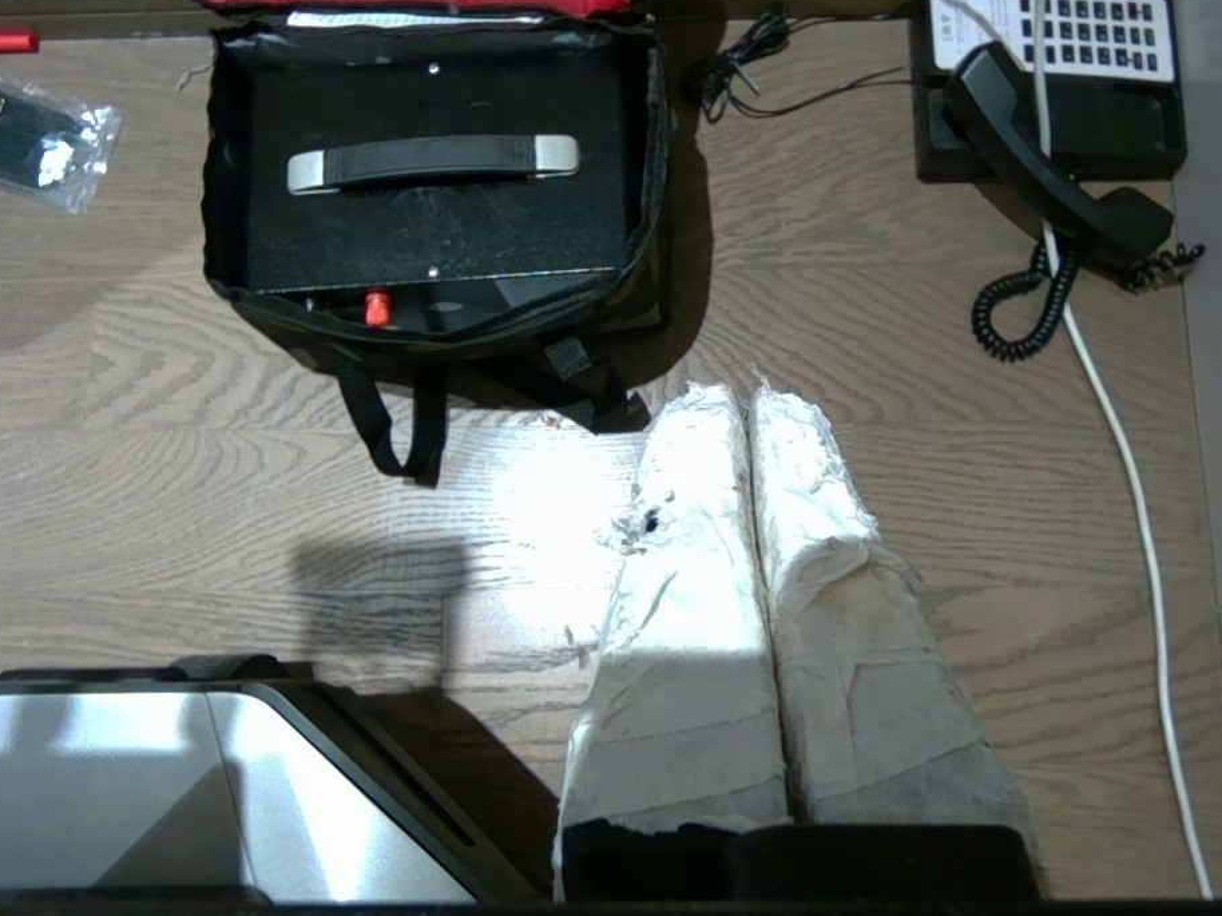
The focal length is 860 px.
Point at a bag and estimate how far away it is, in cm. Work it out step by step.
Pixel: (245, 294)
Edge pixels: (205, 234), (665, 234)
Size in the image = 665 − 205 = 460 px
True size ≈ 30.9 cm
Distance from the camera = focal length × true size / size in the image = 860 × 30.9 / 460 = 57.8 cm
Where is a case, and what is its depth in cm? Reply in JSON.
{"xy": [437, 230], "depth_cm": 58.3}
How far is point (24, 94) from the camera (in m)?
0.77
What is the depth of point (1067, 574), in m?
0.68
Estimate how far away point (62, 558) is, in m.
0.71
